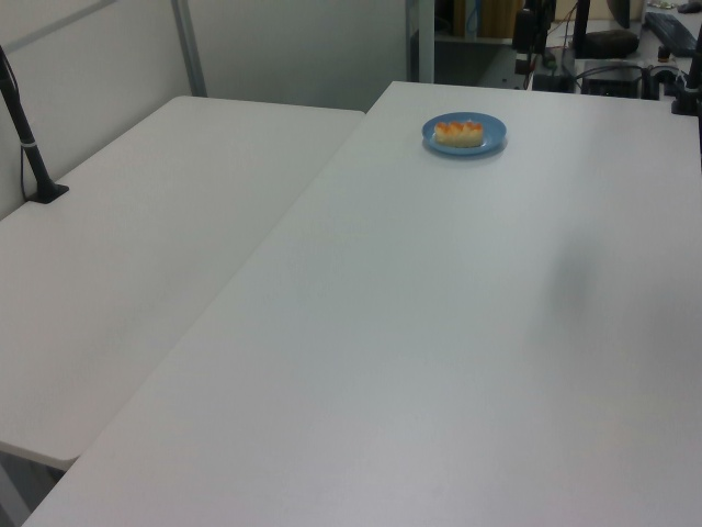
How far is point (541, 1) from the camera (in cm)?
99.4
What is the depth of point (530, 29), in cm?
98.0
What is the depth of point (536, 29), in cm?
101.0
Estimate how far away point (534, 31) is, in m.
1.01
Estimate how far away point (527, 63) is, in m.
1.03
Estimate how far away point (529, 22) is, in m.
0.98
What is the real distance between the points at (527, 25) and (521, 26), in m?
0.01
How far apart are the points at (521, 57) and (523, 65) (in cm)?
1.2
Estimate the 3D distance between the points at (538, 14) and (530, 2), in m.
0.02
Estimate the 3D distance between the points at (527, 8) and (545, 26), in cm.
9.5
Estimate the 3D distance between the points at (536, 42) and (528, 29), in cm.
13.0
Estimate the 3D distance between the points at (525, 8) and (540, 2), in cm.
2.2
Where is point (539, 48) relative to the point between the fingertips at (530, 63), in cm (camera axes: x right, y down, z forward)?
2.1, -3.1, 2.4
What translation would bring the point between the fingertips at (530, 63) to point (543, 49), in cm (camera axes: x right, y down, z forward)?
2.7, -2.8, 2.1
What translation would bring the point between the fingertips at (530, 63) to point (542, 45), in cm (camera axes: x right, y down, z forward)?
2.5, -3.4, 1.8
